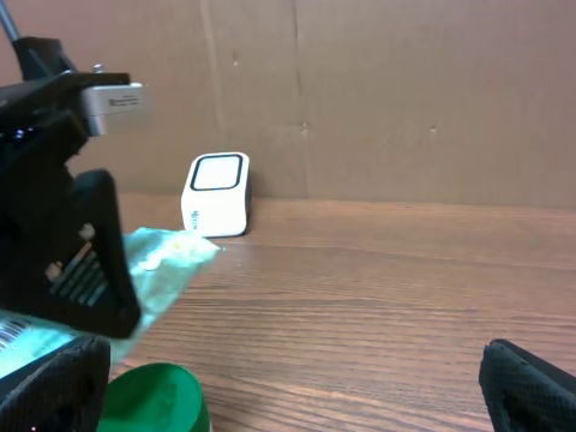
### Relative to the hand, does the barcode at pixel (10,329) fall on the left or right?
Left.

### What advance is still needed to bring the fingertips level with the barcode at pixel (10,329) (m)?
0.060 metres.

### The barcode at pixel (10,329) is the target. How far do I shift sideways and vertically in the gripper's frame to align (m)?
0.126 metres to the left, 0.045 metres down.

